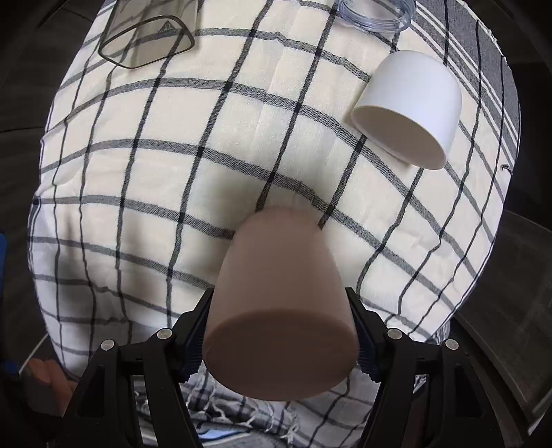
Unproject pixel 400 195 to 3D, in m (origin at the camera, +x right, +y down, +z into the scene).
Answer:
(0.101, -0.035, 0.153)

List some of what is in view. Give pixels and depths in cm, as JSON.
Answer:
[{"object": "pink cup", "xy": [279, 310], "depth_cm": 6.0}]

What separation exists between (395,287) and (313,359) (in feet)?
0.513

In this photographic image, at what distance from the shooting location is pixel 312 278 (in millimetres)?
77

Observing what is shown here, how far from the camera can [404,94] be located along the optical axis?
0.077 m

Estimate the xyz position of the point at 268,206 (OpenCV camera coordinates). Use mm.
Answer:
(-8, -23, 153)

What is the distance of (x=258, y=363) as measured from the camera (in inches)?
2.57

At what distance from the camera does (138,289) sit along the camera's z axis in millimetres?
175

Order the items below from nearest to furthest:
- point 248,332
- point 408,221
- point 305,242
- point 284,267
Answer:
point 248,332 → point 284,267 → point 305,242 → point 408,221

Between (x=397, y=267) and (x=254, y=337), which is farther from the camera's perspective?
(x=397, y=267)

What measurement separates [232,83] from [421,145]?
132 mm

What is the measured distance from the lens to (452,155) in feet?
0.455

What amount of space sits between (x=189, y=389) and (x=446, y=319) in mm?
380

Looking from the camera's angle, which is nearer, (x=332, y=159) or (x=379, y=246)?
(x=332, y=159)

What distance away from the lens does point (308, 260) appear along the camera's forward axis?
8.9 centimetres

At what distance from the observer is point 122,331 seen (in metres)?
0.199

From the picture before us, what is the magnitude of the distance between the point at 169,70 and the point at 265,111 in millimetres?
90

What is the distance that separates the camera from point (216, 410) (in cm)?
21.1
